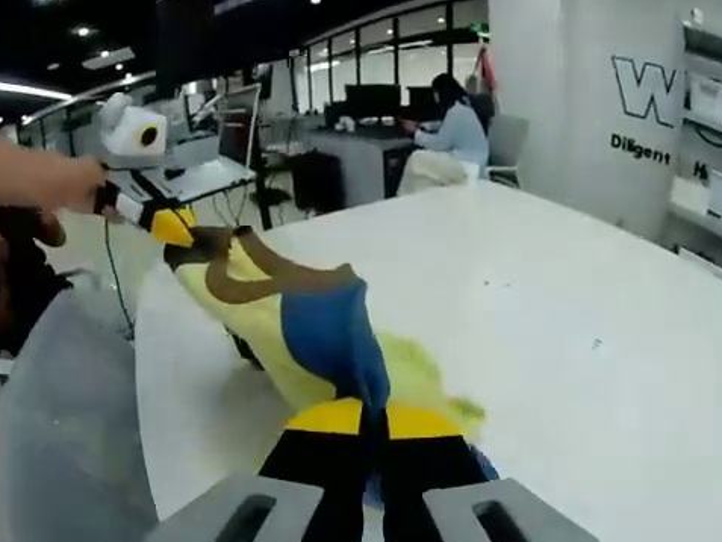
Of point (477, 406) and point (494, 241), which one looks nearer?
point (477, 406)

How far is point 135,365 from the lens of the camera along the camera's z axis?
1.318 ft

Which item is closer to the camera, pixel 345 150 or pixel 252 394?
pixel 252 394

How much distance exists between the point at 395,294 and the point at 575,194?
2415 millimetres

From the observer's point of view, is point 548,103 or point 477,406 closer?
point 477,406

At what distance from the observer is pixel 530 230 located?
2.386 feet

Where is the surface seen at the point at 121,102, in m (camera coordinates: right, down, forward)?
(-0.256, -0.174, 0.233)

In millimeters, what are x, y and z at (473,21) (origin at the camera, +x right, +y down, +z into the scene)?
(1295, -2872, 2716)

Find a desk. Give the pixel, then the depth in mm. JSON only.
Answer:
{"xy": [483, 215], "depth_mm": 818}

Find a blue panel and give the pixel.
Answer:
[326,329]

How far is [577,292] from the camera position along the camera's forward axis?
1.627 feet

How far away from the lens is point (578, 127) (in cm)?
190.3

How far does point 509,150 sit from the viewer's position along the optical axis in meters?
2.020

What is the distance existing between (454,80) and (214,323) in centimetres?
216.4

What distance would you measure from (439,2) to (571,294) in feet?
13.848

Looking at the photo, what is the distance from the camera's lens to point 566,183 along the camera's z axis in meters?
2.155

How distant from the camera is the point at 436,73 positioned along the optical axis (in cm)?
349.9

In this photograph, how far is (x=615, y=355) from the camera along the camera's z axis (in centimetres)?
35.5

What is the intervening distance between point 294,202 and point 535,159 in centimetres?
237.5
